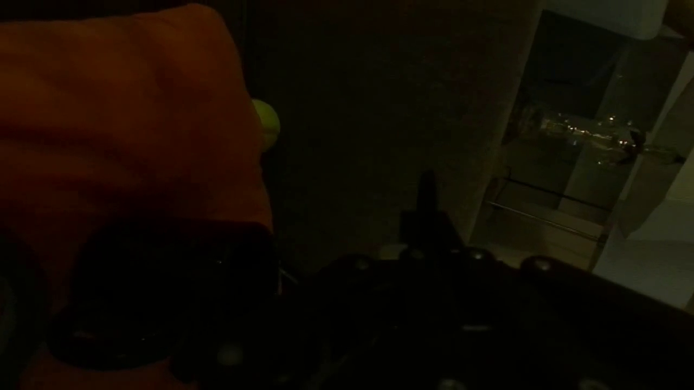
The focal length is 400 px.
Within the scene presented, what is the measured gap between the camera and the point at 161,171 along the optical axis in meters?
0.262

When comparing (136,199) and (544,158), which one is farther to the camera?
(544,158)

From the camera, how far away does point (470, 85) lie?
1.398 ft

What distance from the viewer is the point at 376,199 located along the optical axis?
1.537 feet

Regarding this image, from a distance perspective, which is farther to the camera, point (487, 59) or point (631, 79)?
point (631, 79)

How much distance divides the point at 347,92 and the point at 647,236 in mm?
834

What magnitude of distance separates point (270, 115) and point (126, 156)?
203 mm

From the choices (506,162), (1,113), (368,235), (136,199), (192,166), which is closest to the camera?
(1,113)

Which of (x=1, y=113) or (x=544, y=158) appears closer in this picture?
(x=1, y=113)

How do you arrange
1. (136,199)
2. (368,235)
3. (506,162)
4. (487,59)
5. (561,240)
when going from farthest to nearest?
(561,240) > (506,162) > (368,235) > (487,59) > (136,199)

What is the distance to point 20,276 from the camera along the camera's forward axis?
193mm

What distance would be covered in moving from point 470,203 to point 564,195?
1.414 metres

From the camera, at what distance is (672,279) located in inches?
38.56

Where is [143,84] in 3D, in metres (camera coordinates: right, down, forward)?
(-0.132, -0.072, 0.255)

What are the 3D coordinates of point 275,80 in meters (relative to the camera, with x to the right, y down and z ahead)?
(-0.080, -0.123, 0.424)

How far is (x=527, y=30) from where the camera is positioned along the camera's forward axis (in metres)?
0.447

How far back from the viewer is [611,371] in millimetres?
73

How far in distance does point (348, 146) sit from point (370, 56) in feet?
0.320

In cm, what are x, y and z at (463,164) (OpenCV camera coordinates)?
(13.2, -3.7, 46.5)

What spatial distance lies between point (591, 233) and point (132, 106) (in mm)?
1442

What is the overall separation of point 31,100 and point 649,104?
6.380ft

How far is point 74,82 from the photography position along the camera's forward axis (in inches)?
8.95

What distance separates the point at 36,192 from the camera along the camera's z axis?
0.209 meters
